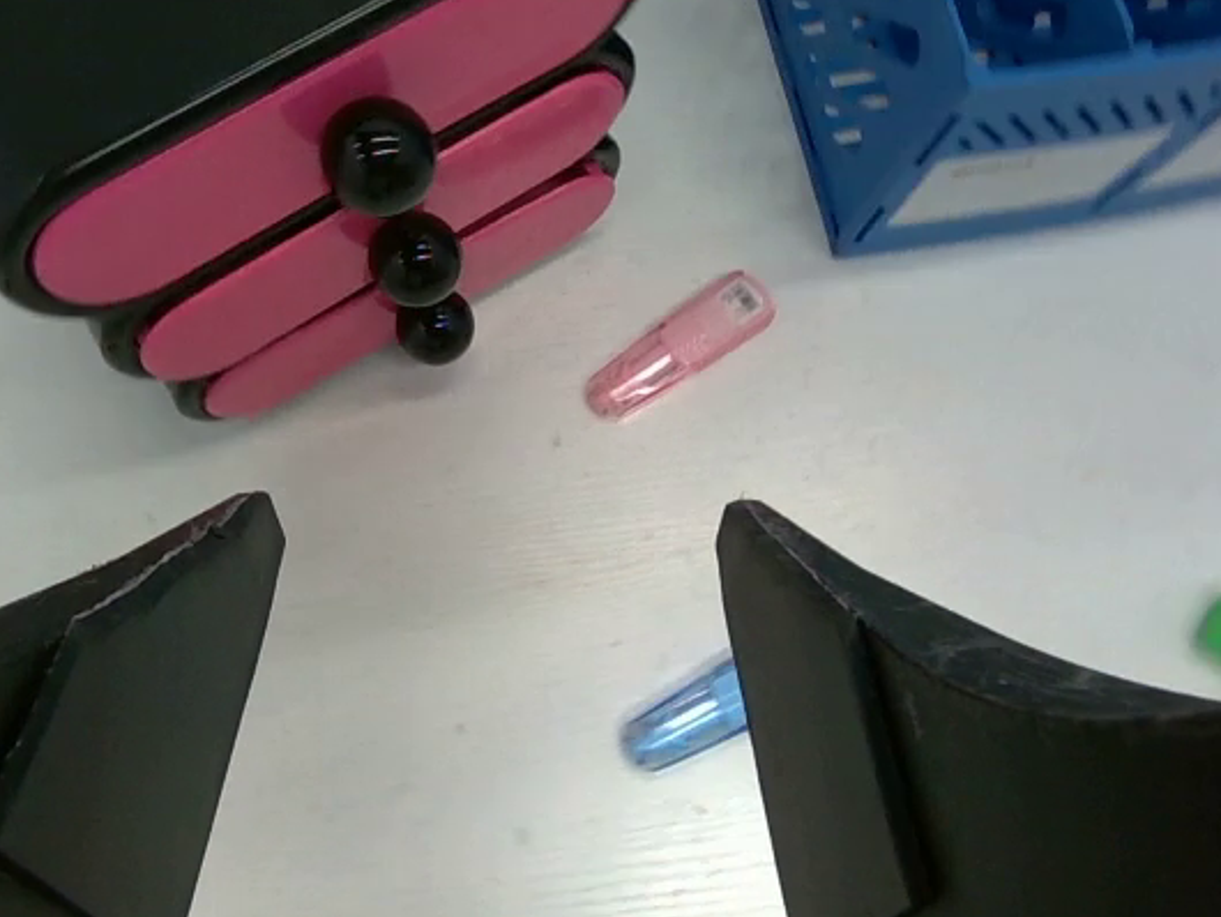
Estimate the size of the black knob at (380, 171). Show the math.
Physical span: about 2.9 cm
Opposite edges: (380, 100), (380, 215)
Span in pixels = 215 - 100 = 115 px
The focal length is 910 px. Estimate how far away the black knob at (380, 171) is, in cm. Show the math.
Depth = focal length * physical span / span in pixels = 910 * 2.9 / 115 = 22.9 cm
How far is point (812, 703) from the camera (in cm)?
10.1
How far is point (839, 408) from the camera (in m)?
0.37
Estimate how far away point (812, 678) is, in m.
0.10
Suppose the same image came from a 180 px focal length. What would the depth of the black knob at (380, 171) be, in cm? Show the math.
Depth = focal length * physical span / span in pixels = 180 * 2.9 / 115 = 4.5 cm
